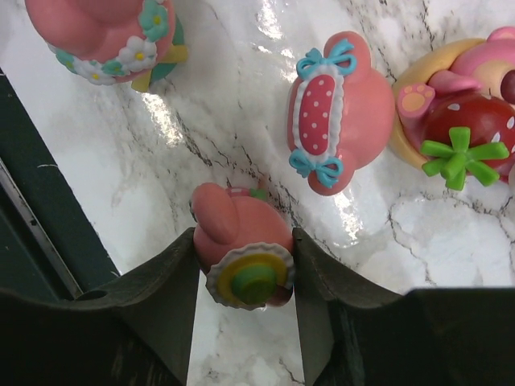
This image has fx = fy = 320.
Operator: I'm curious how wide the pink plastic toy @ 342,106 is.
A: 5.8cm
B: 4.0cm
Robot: B
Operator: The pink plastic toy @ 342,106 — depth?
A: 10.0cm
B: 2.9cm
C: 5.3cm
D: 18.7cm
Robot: A
